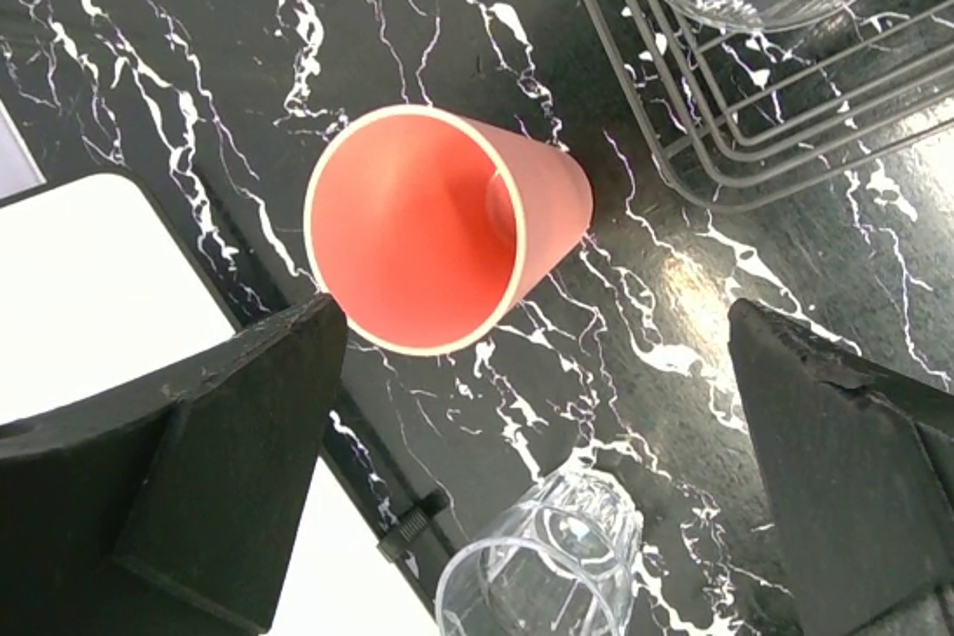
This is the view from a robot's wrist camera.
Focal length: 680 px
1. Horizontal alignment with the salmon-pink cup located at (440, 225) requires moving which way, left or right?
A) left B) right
A) left
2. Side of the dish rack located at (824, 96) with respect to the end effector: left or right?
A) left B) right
B) right
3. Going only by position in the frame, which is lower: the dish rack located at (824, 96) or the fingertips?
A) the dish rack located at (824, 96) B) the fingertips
B) the fingertips
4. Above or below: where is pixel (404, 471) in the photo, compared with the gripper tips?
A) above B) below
B) below
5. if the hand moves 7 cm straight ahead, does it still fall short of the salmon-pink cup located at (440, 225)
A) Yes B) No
A) Yes
